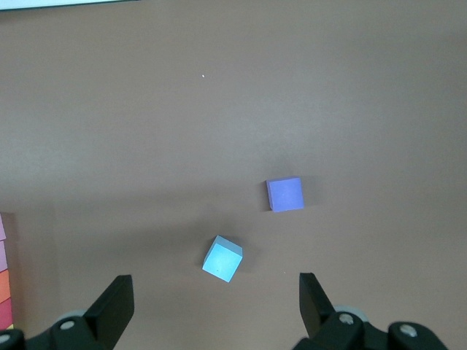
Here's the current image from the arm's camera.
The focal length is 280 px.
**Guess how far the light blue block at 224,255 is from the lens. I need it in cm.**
55.1 centimeters

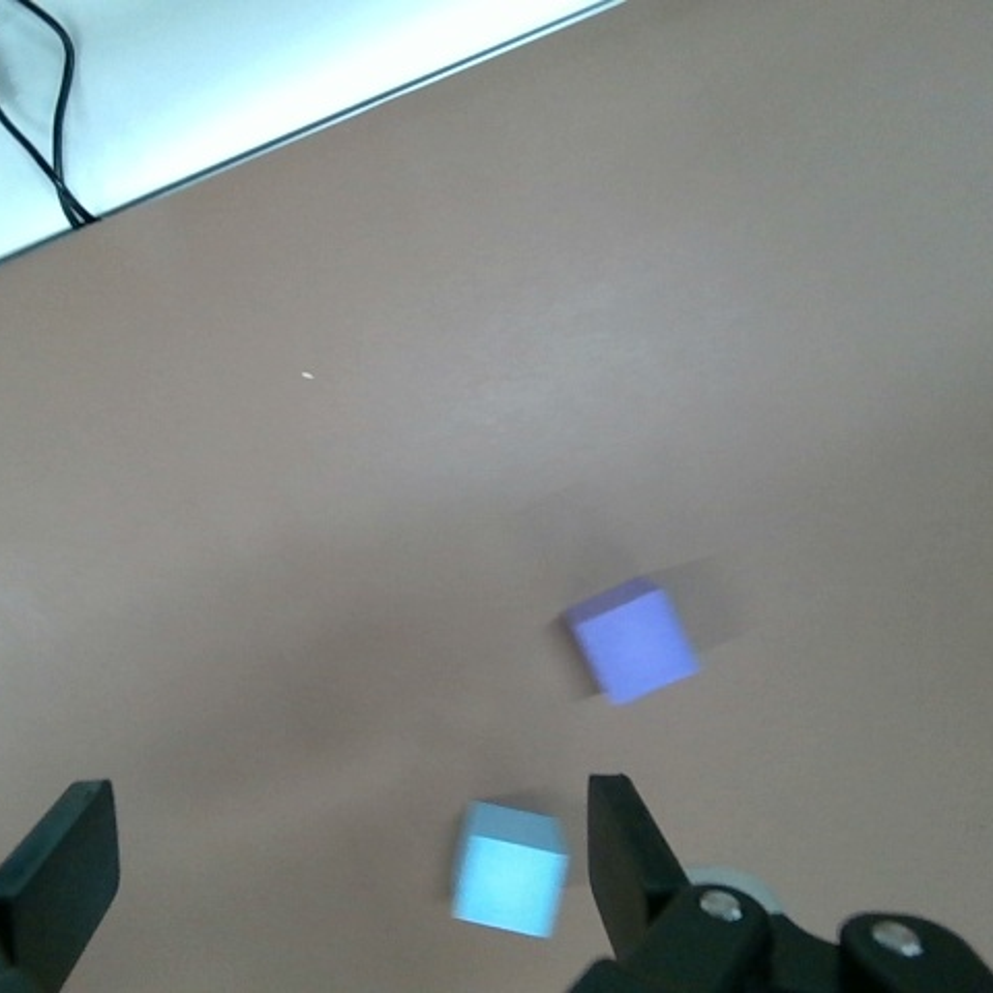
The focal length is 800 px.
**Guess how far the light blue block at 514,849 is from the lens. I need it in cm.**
53.3 centimeters

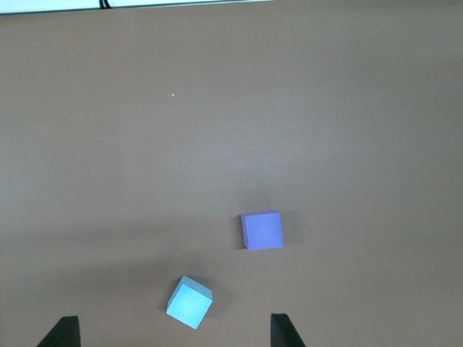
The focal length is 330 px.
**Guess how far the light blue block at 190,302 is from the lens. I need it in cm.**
55.7 centimeters

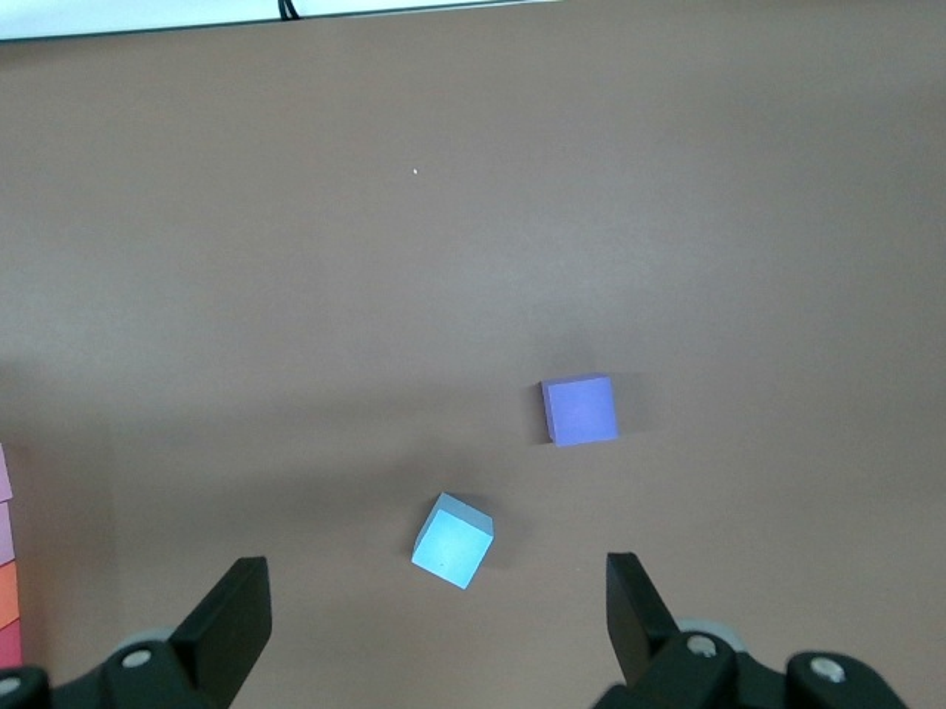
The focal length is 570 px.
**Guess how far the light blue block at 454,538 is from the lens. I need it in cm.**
55.0 centimeters

